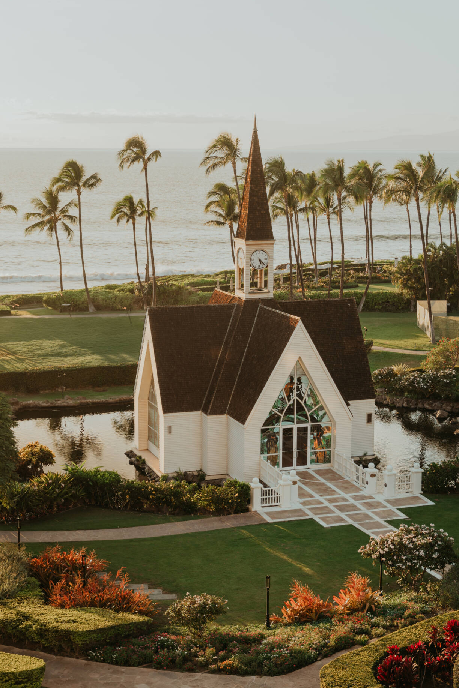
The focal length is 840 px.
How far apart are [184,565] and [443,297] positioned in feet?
174

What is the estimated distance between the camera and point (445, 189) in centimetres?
5345

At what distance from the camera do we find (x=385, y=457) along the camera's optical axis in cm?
3936

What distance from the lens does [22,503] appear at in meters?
31.1

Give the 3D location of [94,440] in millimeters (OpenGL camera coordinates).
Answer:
(-6693, -4782, -41950)

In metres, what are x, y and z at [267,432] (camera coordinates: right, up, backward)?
(1.55, -3.59, -34.53)

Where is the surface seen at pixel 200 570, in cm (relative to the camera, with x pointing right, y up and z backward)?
(-88, -703, -2645)

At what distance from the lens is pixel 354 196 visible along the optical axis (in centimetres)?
6179

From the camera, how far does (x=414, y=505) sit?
32.0 metres

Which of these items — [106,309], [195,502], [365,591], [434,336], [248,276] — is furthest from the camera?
[106,309]

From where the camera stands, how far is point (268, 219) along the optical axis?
3772 centimetres

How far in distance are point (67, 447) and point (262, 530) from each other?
14.4 metres

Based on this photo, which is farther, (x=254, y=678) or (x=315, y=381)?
(x=315, y=381)

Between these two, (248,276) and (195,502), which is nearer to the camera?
(195,502)

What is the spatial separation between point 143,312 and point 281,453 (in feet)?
130

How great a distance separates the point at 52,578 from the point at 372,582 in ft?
31.0

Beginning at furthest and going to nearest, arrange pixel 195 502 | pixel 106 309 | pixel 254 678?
1. pixel 106 309
2. pixel 195 502
3. pixel 254 678

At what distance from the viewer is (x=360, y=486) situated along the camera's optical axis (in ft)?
111

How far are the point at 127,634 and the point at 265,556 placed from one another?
7.68m

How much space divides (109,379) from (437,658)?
35.2 meters

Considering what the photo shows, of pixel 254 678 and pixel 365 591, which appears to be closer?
pixel 254 678

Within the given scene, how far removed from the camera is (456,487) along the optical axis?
110 feet

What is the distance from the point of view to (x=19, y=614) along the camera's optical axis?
814 inches
